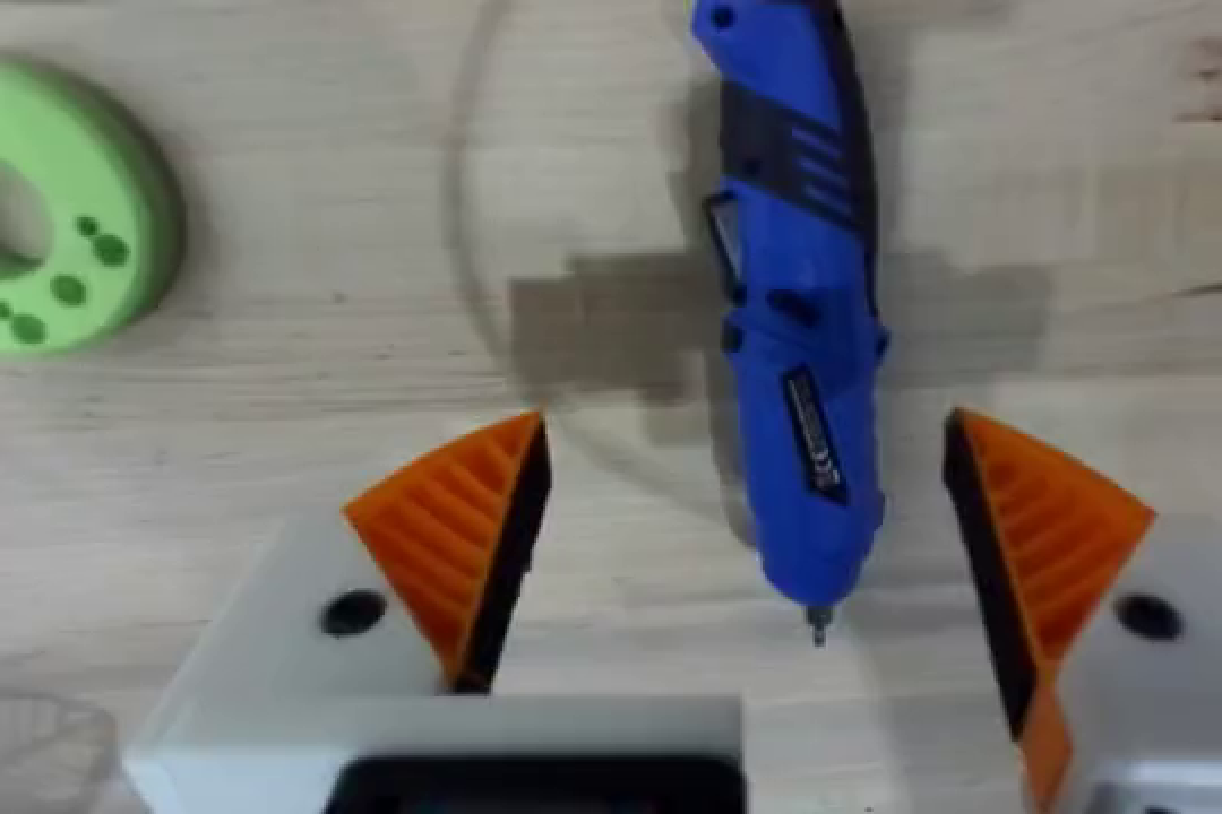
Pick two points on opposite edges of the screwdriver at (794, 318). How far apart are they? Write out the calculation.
True span ≈ 4.8 cm
Opposite edges: (724, 324), (875, 312)
Span in the image = sqrt((875 - 724)^2 + (324 - 312)^2) = 151 px
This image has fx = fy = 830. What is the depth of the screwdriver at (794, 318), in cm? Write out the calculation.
Depth = focal length * true span / span in the image = 830 * 4.8 / 151 = 26.4 cm
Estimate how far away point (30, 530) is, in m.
0.30
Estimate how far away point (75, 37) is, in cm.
24.6
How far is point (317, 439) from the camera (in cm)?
29.7
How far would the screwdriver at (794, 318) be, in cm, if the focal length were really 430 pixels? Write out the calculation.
Depth = focal length * true span / span in the image = 430 * 4.8 / 151 = 13.7 cm
